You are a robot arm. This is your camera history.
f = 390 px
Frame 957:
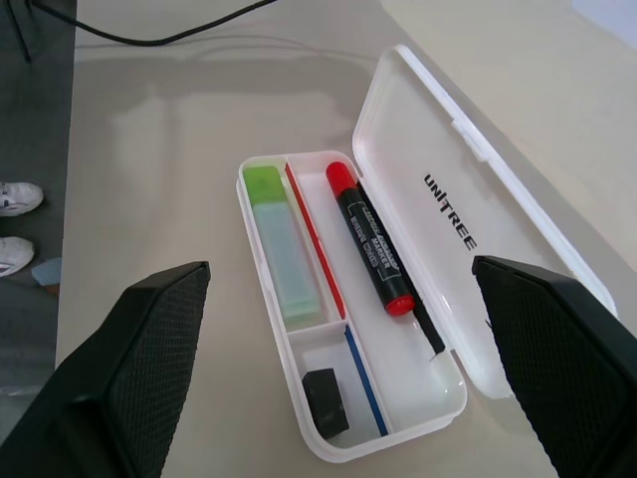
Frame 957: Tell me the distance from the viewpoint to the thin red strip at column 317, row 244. The thin red strip at column 317, row 244 sits about 25.4 centimetres away.
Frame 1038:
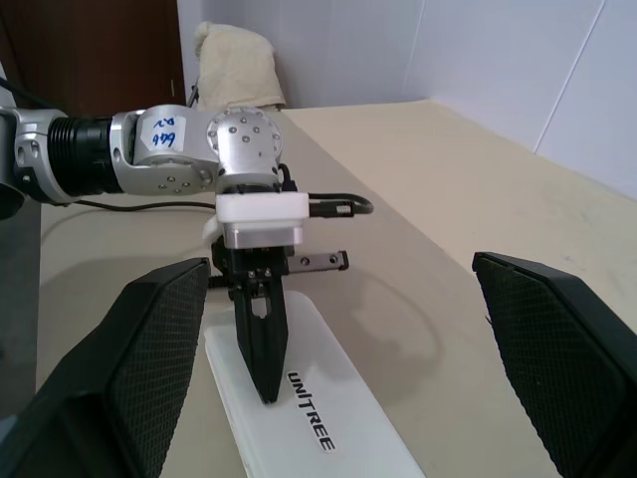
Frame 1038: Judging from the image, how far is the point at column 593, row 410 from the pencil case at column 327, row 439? I'd say 20.9 centimetres.
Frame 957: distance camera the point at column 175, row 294 Close to 8.0 centimetres.
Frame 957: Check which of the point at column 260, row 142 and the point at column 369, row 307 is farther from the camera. The point at column 260, row 142 is further.
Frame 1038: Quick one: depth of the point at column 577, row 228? 50.7 centimetres.
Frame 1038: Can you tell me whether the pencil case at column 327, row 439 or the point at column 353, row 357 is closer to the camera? Should be the pencil case at column 327, row 439.
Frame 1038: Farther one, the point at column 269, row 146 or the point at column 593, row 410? The point at column 269, row 146, I'd say.
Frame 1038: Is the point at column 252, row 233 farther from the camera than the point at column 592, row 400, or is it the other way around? That would be the point at column 252, row 233.
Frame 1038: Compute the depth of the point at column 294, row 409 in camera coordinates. That's 25.8 centimetres.
